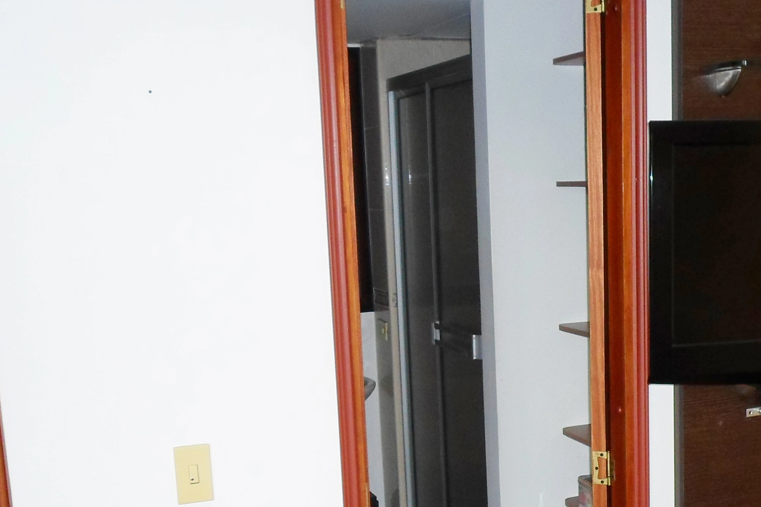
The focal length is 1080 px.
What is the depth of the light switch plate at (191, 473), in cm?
217.9
